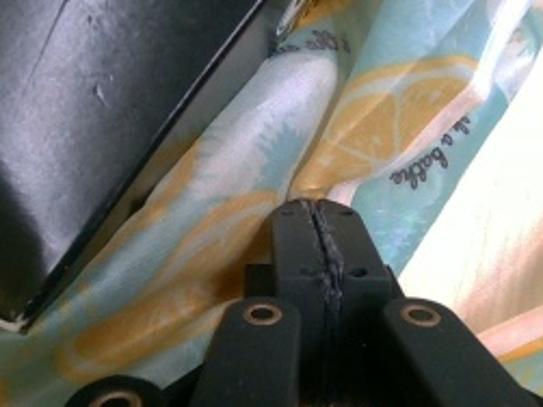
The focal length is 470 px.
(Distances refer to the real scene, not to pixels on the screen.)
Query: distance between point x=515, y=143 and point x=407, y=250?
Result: 3.8 centimetres.
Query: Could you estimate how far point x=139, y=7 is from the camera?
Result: 7.6 centimetres.
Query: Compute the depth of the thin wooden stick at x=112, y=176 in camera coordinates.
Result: Not found.
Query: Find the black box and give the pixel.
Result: x=48, y=89
